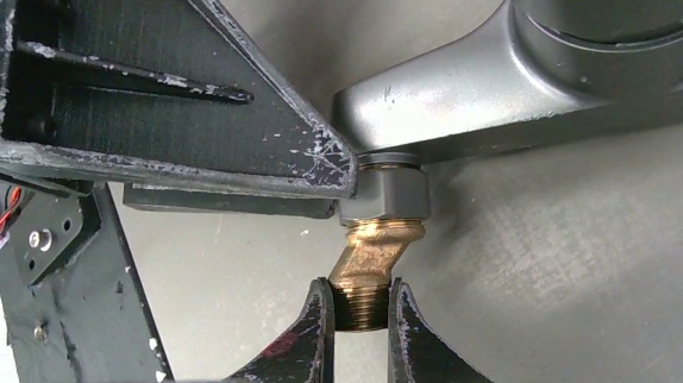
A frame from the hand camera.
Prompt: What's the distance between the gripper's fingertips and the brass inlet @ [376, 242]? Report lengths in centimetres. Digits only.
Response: 2.3

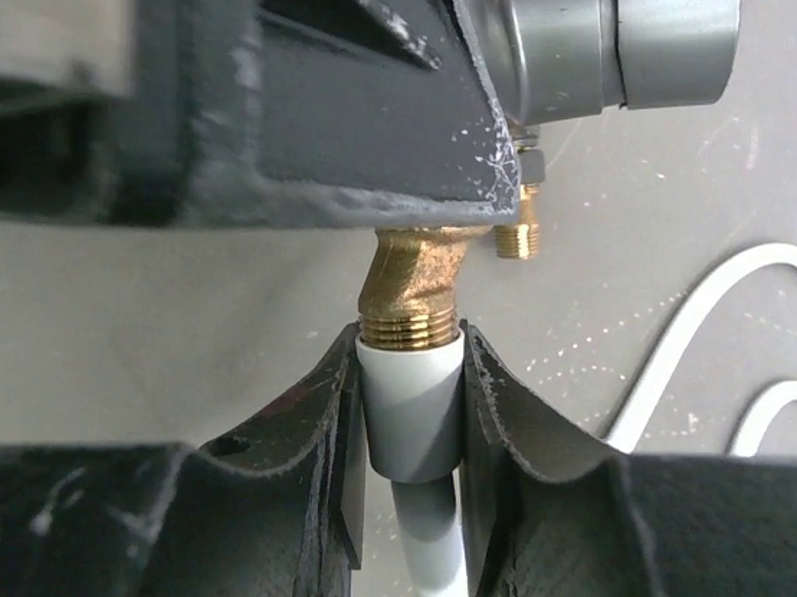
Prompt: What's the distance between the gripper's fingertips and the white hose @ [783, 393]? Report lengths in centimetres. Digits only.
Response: 40.3

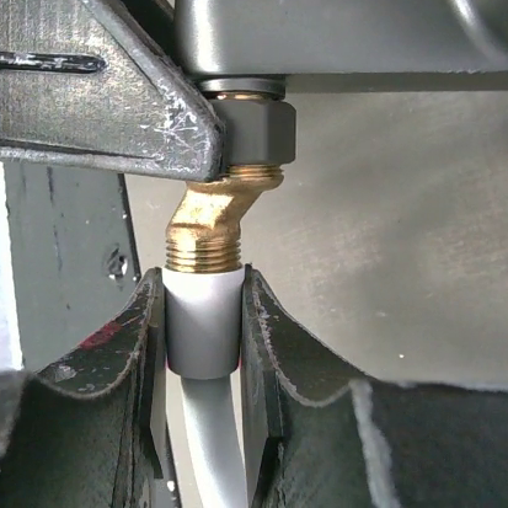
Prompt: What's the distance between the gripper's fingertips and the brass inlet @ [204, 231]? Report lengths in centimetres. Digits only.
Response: 3.3

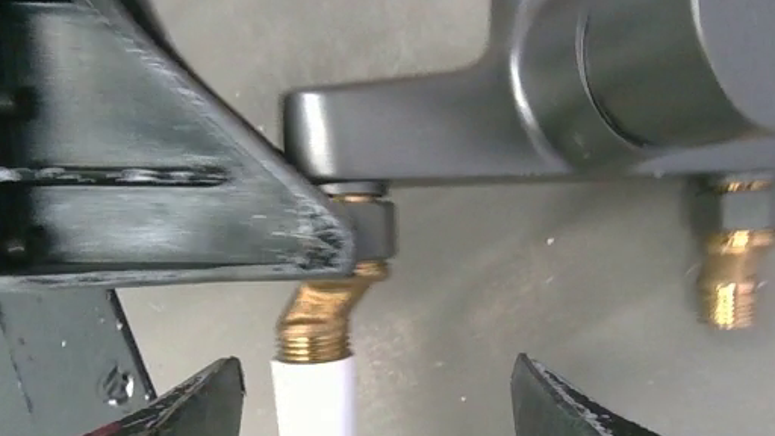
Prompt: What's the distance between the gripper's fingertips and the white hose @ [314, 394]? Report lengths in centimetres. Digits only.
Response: 1.9

